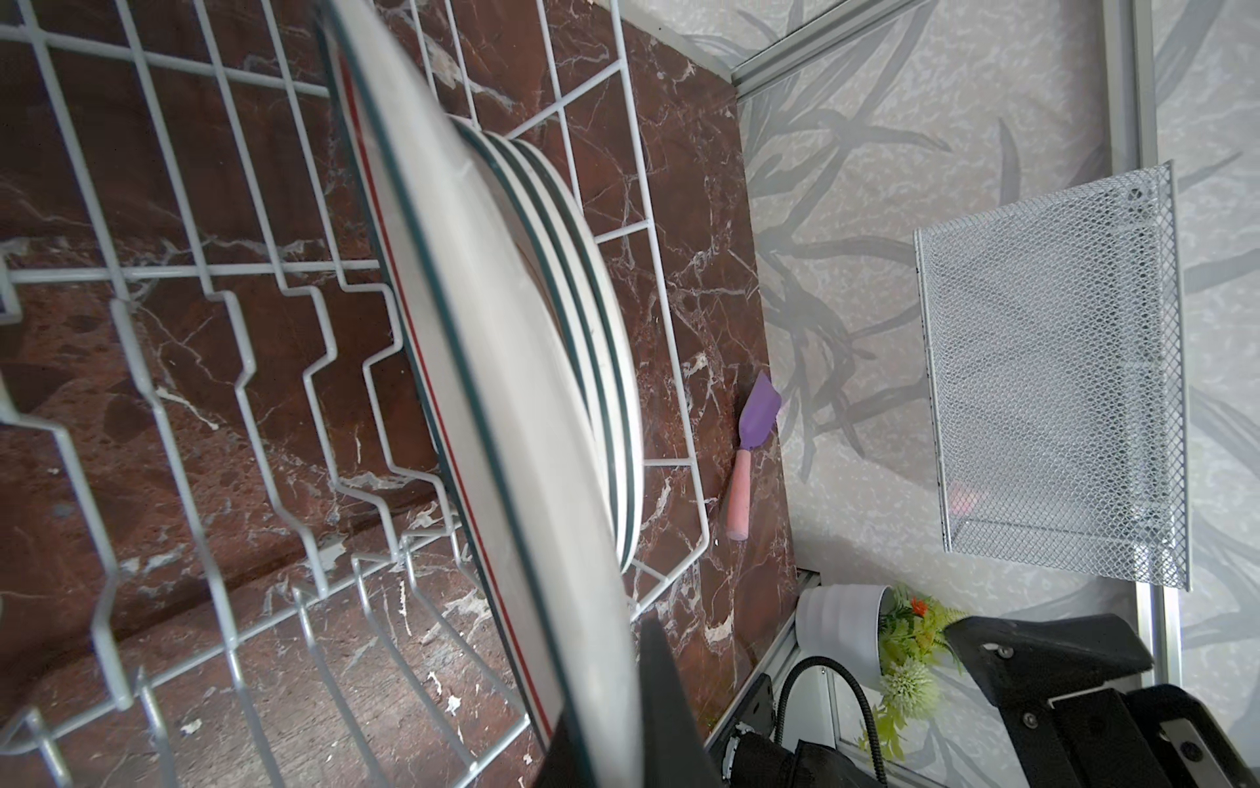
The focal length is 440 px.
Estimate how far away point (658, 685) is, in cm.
7.4
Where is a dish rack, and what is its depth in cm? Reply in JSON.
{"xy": [133, 691], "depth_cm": 18.3}
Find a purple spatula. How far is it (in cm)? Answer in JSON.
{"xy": [763, 403], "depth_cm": 57.6}
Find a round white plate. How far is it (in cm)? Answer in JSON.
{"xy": [606, 307], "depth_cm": 13.7}
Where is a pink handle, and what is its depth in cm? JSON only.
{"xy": [741, 480], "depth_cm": 53.0}
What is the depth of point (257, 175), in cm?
22.1
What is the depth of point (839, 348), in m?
0.65
